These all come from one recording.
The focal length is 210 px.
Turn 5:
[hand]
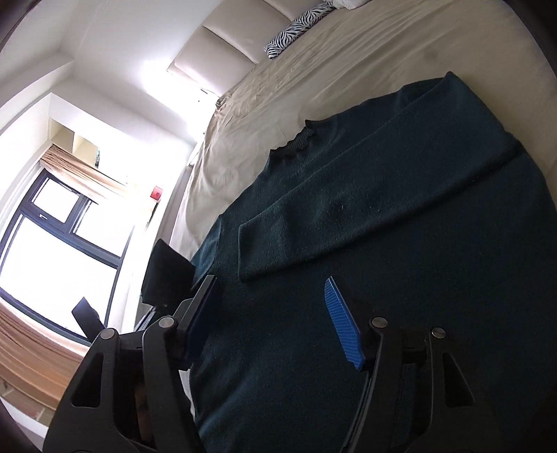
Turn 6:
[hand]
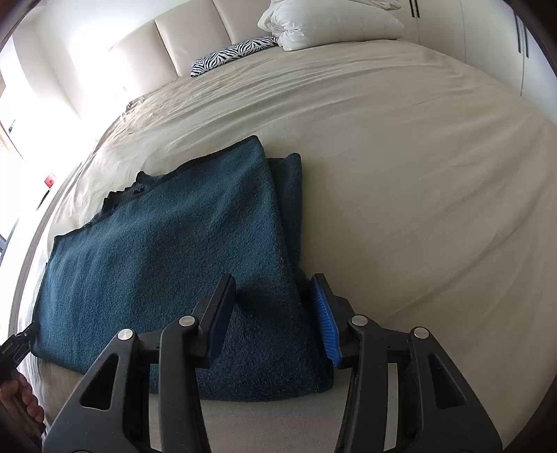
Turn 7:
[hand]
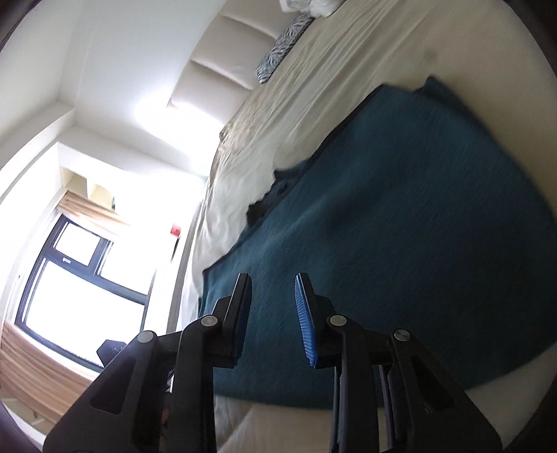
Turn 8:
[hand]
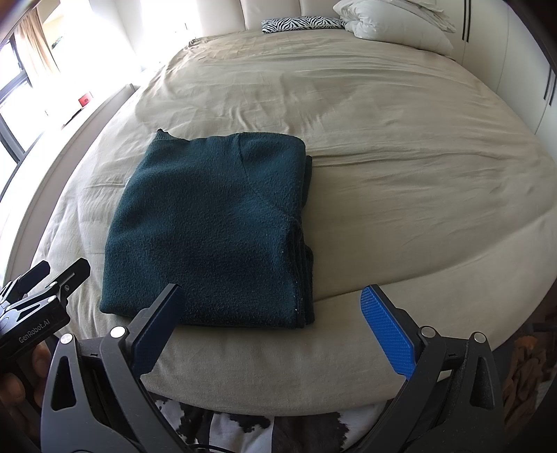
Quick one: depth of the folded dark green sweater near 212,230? The folded dark green sweater near 212,230 sits about 22.4 cm away.
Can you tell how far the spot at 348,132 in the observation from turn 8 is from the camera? The depth is 36.3 cm.
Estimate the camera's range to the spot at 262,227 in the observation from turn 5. The camera is 30.9 cm from the spot at 262,227 in the observation from turn 5.
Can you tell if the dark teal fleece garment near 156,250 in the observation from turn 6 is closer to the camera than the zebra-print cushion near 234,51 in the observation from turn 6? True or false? True
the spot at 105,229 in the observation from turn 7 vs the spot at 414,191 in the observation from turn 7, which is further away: The spot at 105,229 in the observation from turn 7 is more distant.
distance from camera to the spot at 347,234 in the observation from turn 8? 25.8 cm from the camera.
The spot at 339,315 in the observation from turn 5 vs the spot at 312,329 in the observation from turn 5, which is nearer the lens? the spot at 339,315 in the observation from turn 5
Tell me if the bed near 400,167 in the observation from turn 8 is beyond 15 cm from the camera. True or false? True
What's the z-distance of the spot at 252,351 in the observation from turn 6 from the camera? Looks like 10.4 cm.
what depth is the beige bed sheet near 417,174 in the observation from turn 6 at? The depth is 17.5 cm.
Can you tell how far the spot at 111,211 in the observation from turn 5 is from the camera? About 203.7 cm.
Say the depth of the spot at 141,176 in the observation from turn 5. The spot at 141,176 in the observation from turn 5 sits about 206.1 cm away.
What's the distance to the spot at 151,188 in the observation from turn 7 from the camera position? Its depth is about 194.6 cm.
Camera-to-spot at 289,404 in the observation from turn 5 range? It's roughly 15.0 cm from the lens.
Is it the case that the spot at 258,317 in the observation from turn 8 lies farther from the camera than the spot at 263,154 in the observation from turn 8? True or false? False
